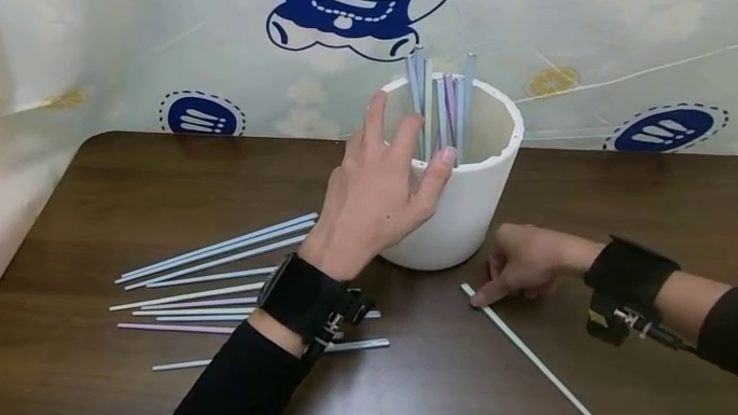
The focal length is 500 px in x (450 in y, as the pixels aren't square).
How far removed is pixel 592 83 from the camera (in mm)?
625

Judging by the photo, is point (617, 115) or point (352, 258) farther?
point (617, 115)

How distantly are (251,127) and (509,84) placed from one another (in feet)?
1.200

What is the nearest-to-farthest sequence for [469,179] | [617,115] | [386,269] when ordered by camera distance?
[469,179], [386,269], [617,115]

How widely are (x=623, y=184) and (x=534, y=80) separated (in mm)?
216

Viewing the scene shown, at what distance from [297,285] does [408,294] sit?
23.9 cm

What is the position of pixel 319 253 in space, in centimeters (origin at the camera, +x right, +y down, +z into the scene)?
(-4.0, 4.0, 40.8)

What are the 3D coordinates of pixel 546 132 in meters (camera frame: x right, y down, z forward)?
(0.240, -0.115, 0.692)

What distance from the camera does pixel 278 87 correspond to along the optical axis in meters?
0.647

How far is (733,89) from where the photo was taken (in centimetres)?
62.8

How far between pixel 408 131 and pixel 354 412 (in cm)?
31.5

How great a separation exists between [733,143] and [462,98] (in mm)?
456

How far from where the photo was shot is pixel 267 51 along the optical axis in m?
0.588

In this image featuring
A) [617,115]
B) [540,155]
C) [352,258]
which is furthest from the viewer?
[540,155]

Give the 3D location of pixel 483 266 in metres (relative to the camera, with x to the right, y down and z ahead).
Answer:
(0.133, 0.075, 0.615)

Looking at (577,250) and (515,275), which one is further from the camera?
(515,275)

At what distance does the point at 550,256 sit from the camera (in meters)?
0.487

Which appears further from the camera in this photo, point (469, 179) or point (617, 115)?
point (617, 115)

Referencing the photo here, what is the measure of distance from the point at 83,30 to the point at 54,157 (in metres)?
0.248

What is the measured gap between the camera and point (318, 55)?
588 mm

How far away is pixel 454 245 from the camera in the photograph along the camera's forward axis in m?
0.565

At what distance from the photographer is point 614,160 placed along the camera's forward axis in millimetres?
772

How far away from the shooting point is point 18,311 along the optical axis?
0.562m
